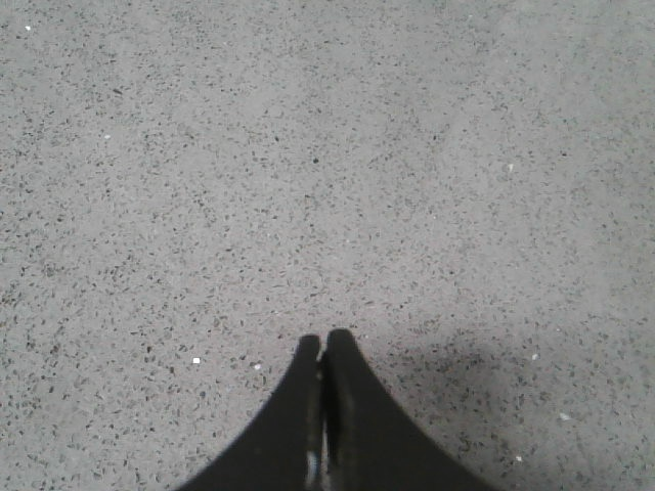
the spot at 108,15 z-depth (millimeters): 335
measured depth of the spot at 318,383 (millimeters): 91
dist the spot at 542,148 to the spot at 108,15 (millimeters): 291
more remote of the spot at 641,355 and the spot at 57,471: spot at 641,355
